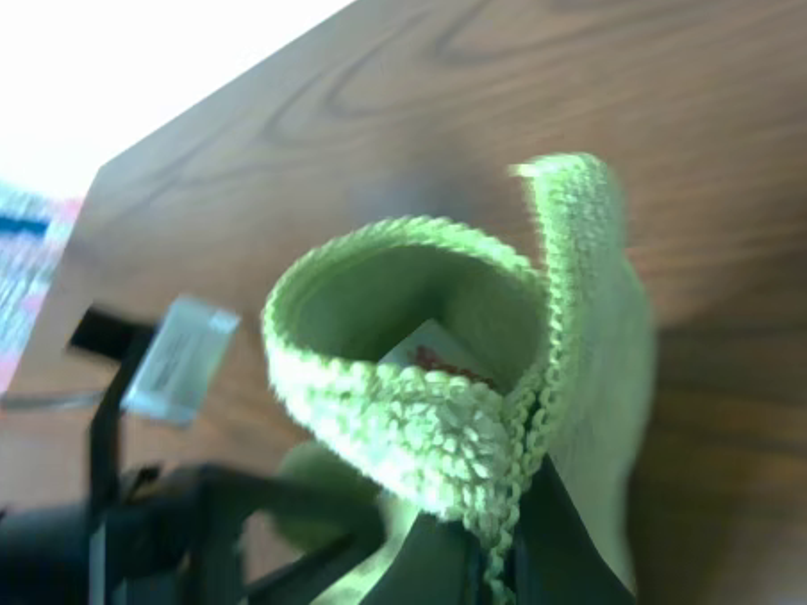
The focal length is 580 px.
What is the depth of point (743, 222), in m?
0.199
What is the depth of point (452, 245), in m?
0.117
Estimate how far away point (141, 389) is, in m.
0.191
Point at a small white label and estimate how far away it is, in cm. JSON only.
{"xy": [197, 327], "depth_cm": 20.4}
